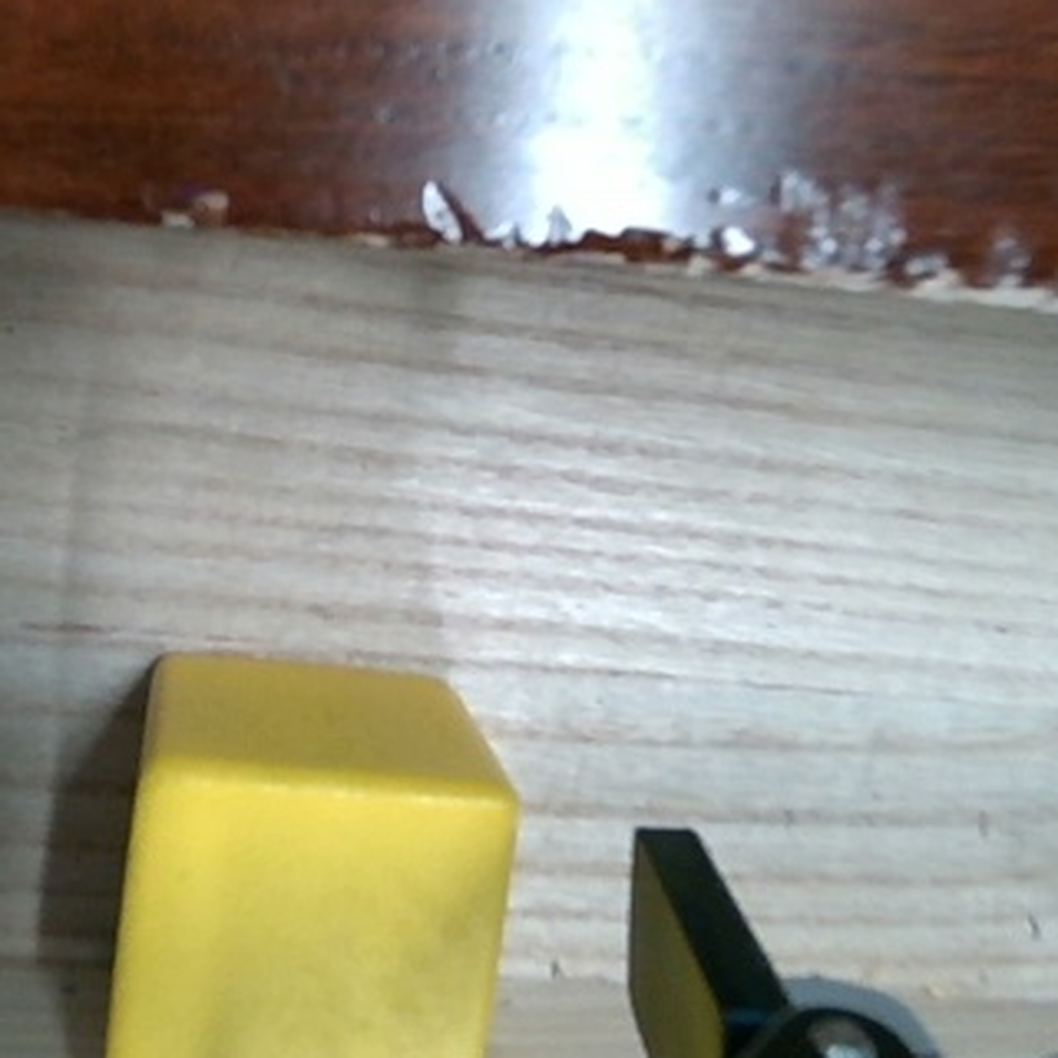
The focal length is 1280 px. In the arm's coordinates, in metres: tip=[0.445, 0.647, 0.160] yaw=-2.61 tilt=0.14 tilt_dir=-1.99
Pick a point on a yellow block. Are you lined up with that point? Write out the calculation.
Yellow block: pixel (325, 824)
Where the gripper would land: (266, 846)
Offset right in the image ≈ 0.008 m
Offset up in the image ≈ 0.002 m
Image right, in the arm's axes = (cos(yaw), sin(yaw)) = (cos(-2.61), sin(-2.61)) = (-0.862, -0.507)
Image up, in the arm's axes = (-sin(yaw), cos(yaw)) = (0.507, -0.862)
Move = offset right × image right + offset up × image up = 0.008 × (-0.862, -0.507) + 0.002 × (0.507, -0.862) = (-0.006, -0.006) m
Goal = tip + move = (0.445, 0.647) + (-0.006, -0.006) = (0.439, 0.641) m
Distance to move = √((-0.006)² + (-0.006)²) = 0.008 m
Lined up (within 0.02 m)? 0.008 < 0.02, so yes
